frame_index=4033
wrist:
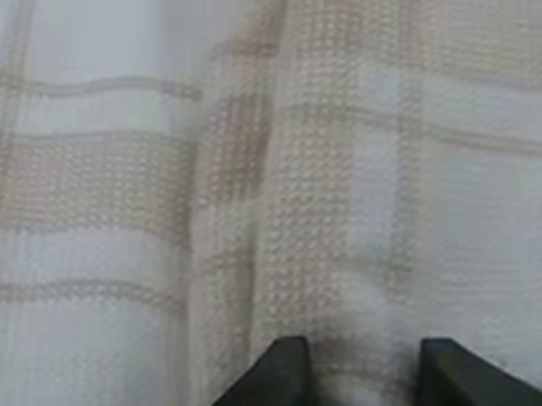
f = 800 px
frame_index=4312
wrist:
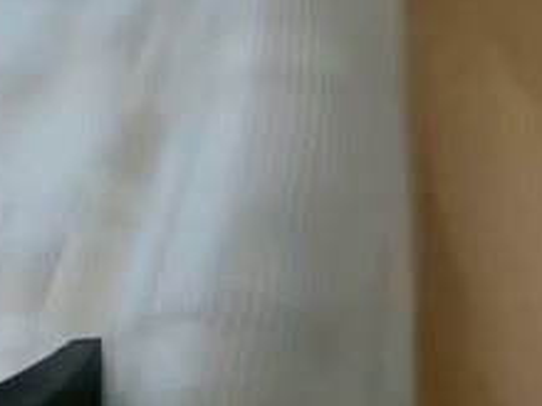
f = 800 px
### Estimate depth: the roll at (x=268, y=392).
Estimated at 10.4cm.

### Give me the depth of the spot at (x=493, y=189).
The depth is 16.1cm.

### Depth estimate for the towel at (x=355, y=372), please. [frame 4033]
Depth: 10.0cm.

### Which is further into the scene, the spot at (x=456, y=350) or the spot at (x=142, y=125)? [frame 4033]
The spot at (x=142, y=125) is more distant.

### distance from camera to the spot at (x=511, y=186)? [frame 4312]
It's about 15.9cm away.

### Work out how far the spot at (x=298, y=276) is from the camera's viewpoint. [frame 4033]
Looks like 10.6cm.

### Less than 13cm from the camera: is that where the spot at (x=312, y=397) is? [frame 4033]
yes

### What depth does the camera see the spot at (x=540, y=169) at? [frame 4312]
15.9cm, roughly.

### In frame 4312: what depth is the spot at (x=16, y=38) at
The spot at (x=16, y=38) sits about 27.0cm away.

